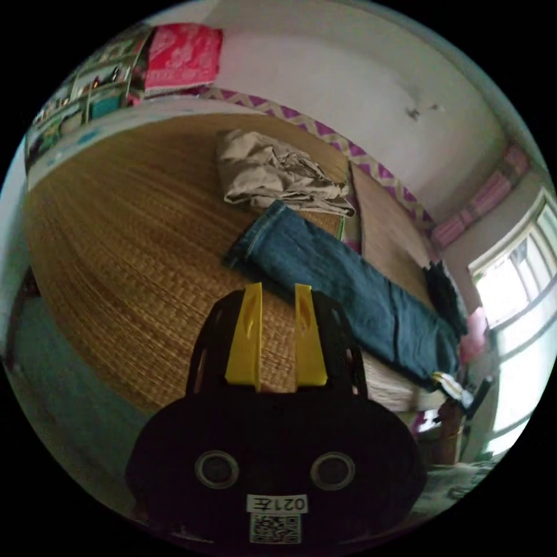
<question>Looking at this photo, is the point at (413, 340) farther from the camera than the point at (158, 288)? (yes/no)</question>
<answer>Yes</answer>
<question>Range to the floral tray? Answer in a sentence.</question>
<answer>I'd need a view that shows the floral tray, and this one doesn't.</answer>
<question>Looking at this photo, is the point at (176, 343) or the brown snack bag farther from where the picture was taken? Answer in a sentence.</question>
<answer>There isn't a brown snack bag in this view.</answer>
